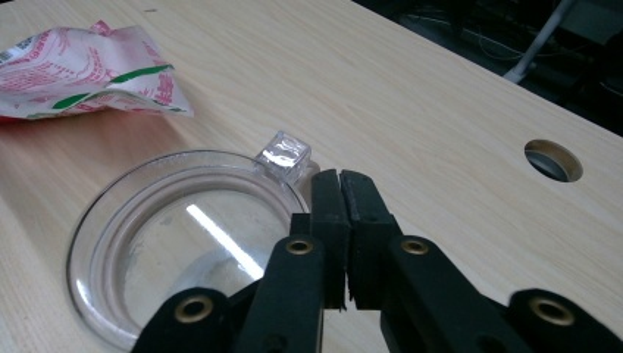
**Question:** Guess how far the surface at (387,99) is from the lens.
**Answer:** 31.2 cm

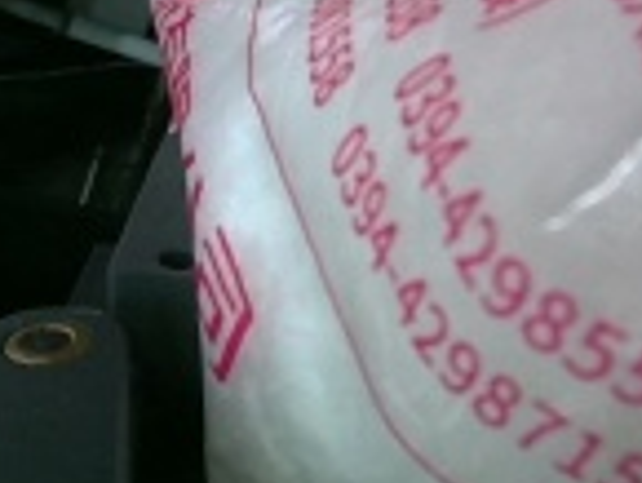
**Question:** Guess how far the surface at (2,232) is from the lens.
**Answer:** 165.7 cm

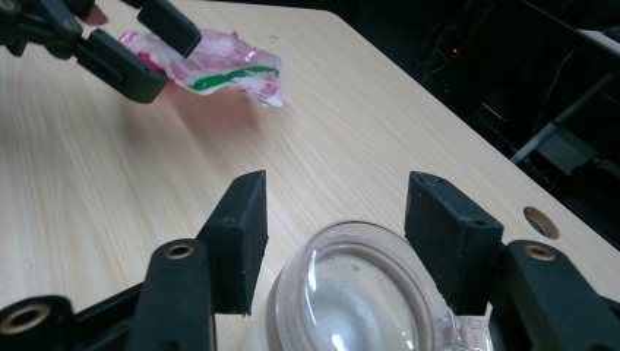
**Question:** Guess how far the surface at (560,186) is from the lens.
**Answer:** 96.9 cm

